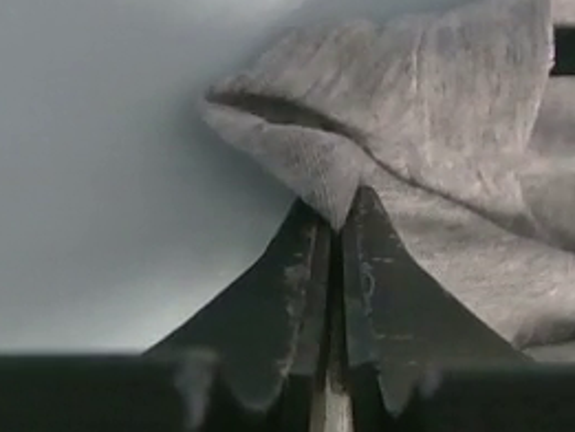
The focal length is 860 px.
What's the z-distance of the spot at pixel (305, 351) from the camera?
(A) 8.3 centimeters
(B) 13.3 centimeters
(A) 8.3 centimeters
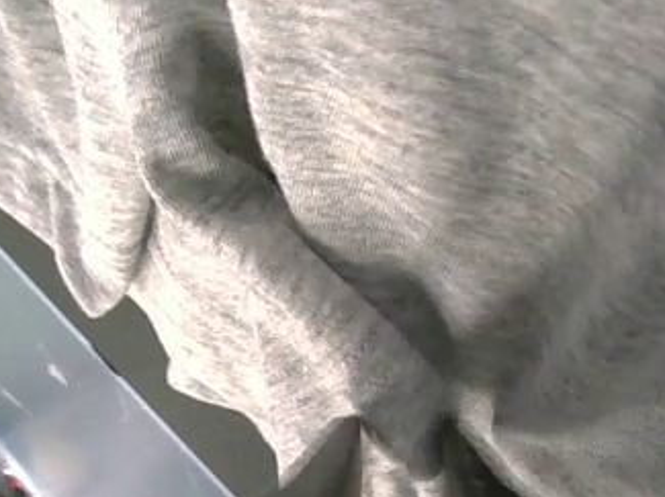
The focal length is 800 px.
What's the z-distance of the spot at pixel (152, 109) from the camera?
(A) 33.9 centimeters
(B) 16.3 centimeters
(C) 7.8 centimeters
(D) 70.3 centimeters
(B) 16.3 centimeters
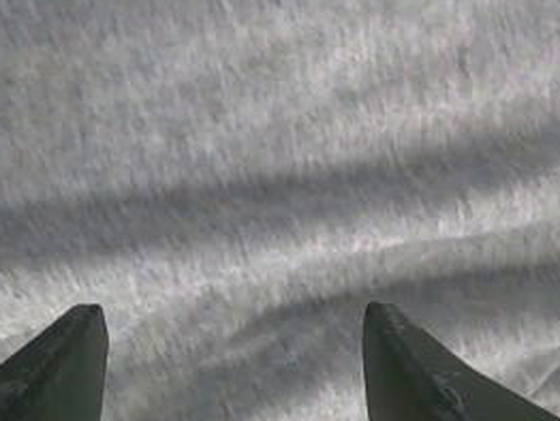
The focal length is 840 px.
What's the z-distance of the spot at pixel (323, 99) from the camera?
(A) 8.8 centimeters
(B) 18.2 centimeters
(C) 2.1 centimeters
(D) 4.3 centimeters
(B) 18.2 centimeters
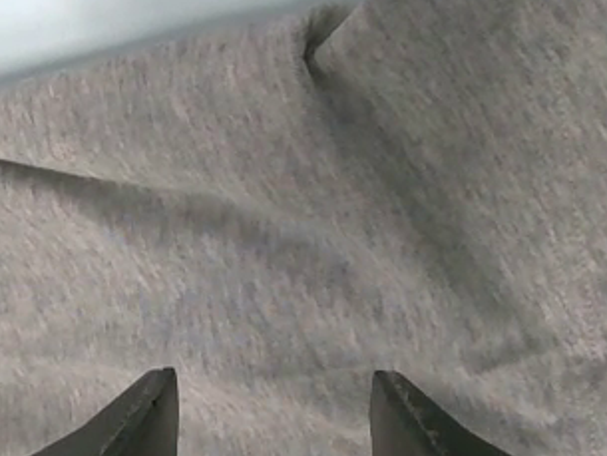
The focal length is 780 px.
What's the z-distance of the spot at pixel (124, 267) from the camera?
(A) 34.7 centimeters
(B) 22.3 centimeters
(B) 22.3 centimeters
